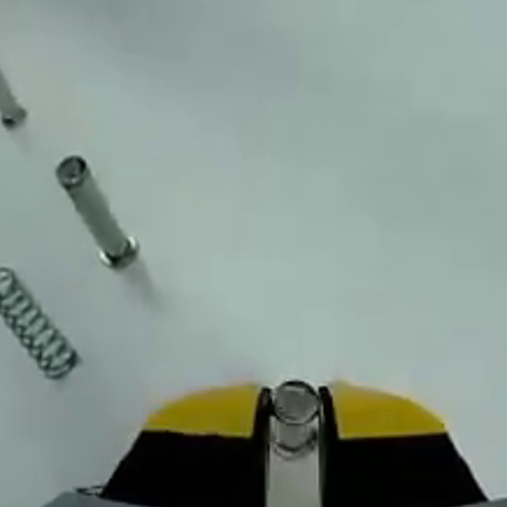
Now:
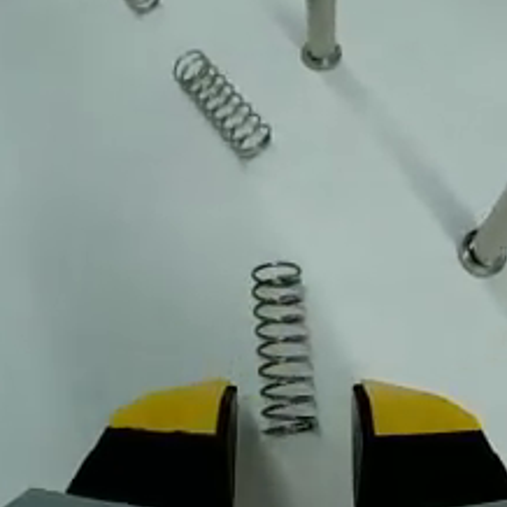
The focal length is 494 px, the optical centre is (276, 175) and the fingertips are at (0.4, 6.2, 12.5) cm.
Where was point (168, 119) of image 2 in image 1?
out of view
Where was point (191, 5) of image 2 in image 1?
[4, 201]
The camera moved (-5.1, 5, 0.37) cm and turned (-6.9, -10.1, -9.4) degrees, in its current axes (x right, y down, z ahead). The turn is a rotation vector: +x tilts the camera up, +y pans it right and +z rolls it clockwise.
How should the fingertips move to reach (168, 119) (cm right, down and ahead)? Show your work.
In image 1: out of view, so can't triangulate
Estimated depth ≈ 19.4 cm
Right of the camera = (x - centre x) × depth / focal length = (168 - 276) × 19.4 / 494 = -4.2 cm
Down from the camera = (y - centre y) × depth / focal length = (119 - 175) × 19.4 / 494 = -2.2 cm
From the fingertips = (right, down, depth) - fingertips = (-4.2, -2.2, 19.4) - (0.4, 6.2, 12.5) = (-4.6, -8.4, 6.9) cm
Between the fingers? no
